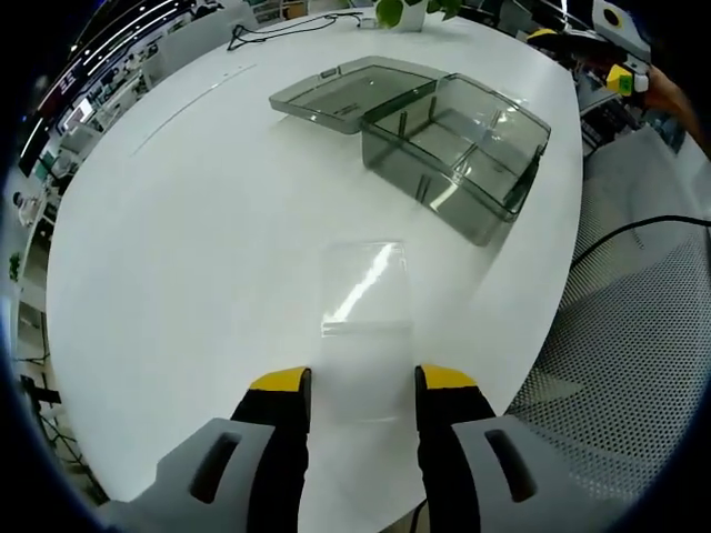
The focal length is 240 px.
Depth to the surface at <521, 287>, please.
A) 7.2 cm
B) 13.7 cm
B
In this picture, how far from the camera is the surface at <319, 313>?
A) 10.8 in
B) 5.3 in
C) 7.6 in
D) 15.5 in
B
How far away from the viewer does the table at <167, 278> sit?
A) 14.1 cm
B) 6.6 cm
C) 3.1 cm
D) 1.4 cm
A
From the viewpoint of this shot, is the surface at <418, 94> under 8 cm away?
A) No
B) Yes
A
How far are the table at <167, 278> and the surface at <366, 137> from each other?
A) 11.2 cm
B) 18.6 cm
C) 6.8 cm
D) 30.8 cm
B
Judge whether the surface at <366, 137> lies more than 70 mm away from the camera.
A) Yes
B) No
A
